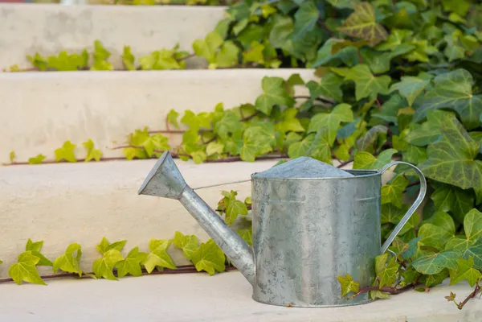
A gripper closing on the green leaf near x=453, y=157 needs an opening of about 0.1 metres.
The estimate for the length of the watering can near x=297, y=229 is 0.3 metres.
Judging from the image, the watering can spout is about 0.2 metres long.
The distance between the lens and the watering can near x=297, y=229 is 1.3 metres.
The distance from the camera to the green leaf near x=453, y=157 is 1.5 metres.
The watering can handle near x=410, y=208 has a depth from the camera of 1.4 metres.
